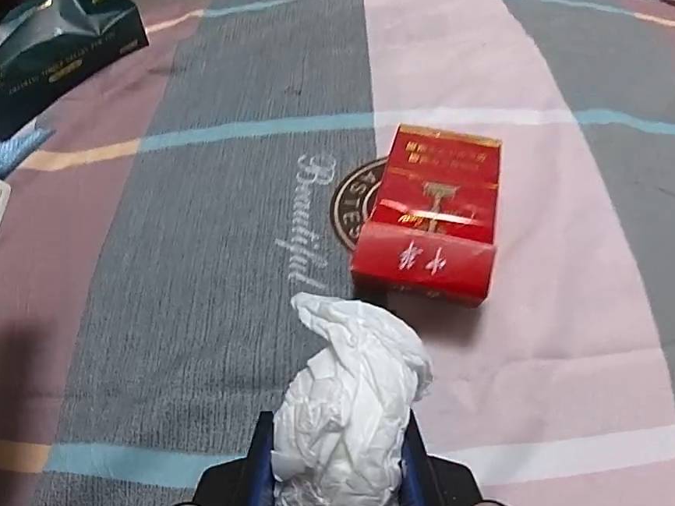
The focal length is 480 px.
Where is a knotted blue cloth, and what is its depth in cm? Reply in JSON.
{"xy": [5, 153], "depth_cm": 29.0}
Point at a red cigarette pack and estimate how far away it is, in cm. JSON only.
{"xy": [433, 220], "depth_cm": 20.8}
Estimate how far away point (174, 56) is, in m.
0.337
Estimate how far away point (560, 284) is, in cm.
21.0
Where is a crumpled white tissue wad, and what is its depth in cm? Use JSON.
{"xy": [348, 422], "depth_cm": 10.4}
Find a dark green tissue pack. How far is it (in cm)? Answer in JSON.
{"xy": [59, 52], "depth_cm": 30.7}
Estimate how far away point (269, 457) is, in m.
0.102
